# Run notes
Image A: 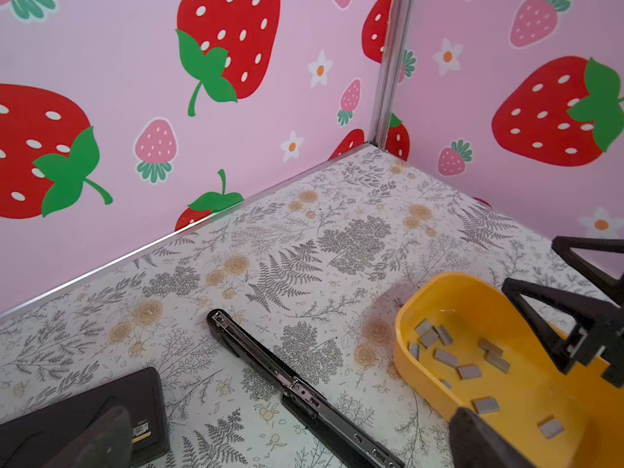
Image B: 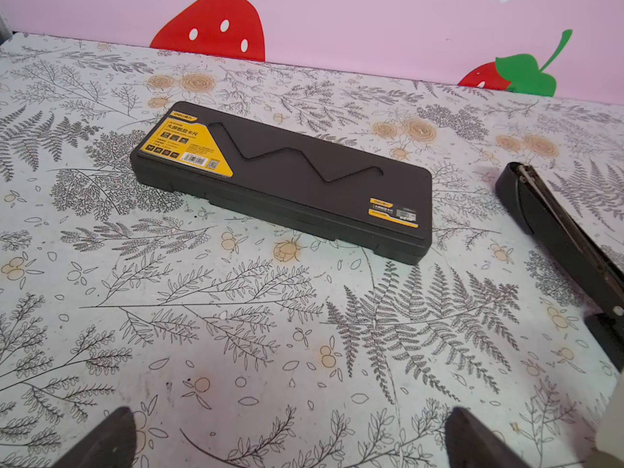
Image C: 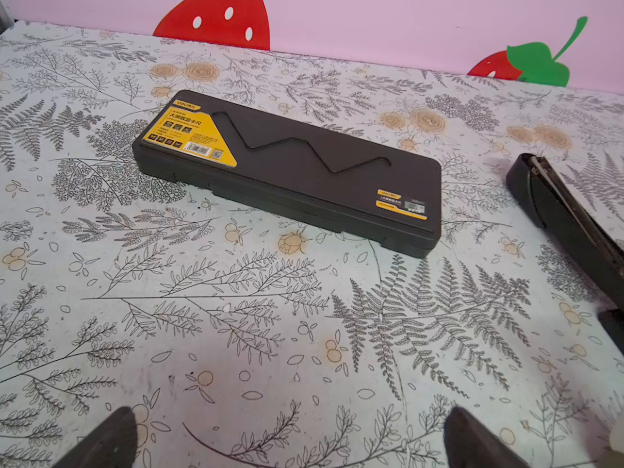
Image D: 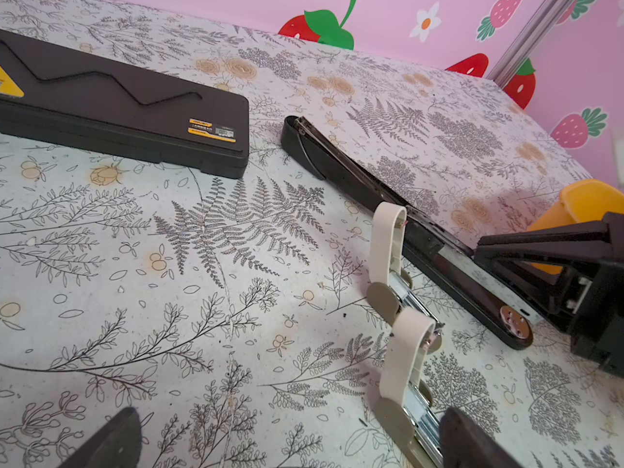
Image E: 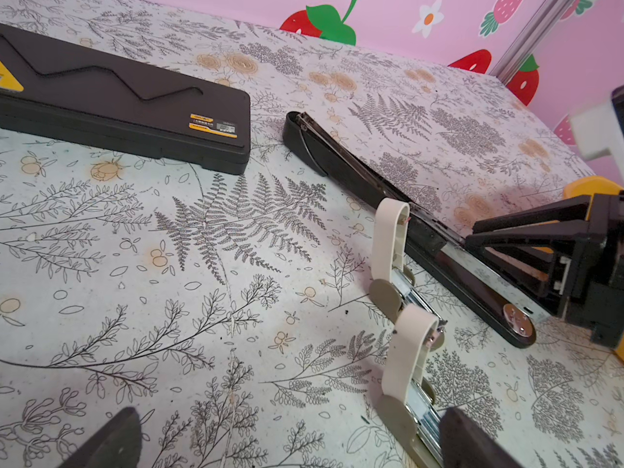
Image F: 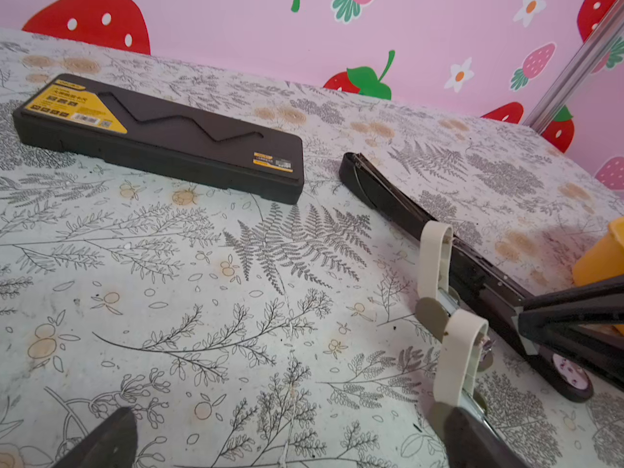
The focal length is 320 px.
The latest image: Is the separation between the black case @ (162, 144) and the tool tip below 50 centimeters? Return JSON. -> {"result": true}
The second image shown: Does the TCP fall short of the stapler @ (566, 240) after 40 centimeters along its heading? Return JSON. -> {"result": false}
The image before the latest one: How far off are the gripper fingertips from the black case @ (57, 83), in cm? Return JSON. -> {"result_cm": 27.9}
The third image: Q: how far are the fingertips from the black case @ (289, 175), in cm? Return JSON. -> {"result_cm": 18.8}
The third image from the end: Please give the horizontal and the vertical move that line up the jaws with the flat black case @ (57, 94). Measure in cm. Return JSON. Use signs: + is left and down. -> {"left_cm": 17.2, "down_cm": -6.9}
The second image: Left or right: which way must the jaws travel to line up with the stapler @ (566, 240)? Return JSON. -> {"result": "right"}
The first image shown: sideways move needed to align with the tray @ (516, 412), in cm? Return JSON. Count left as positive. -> {"left_cm": -26.4}
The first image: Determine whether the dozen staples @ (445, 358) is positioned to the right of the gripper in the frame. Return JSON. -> {"result": true}
